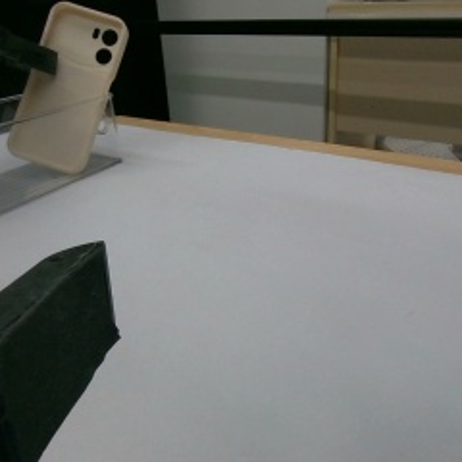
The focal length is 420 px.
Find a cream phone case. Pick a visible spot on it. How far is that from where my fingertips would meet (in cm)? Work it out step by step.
Where the fingertips would meet: at (301, 255), depth ≈ 11.2 cm
Cream phone case: at (60, 110), depth ≈ 42.0 cm
Forward = object depth - fingertip depth = 42.0 - 11.2 = 30.8 cm
Right of the fingertips ≈ -21.9 cm
Down from the fingertips ≈ -12.8 cm
Distance = √(forward² + right² + down²) = √(30.8² + (-21.9)² + (-12.8)²) = 39.9 cm
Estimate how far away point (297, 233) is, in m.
0.315
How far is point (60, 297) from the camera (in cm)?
7.2
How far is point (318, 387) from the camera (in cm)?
19.4
